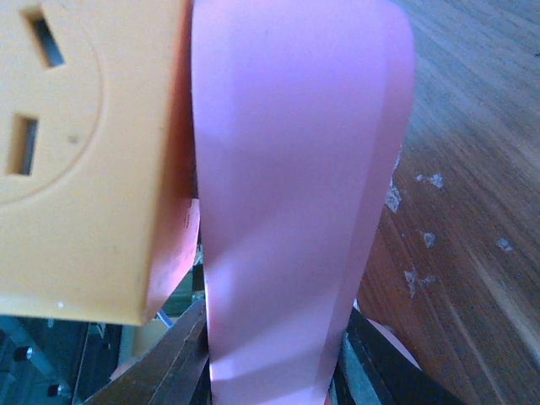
offset from gripper axis to the socket at (93, 186): Left 2.4 cm, up 5.5 cm.
gripper lateral delta to the yellow cube at (85, 152): Left 2.5 cm.
vertical error from the gripper's centerline to the yellow cube at (85, 152), wrist view: Up 5.9 cm.
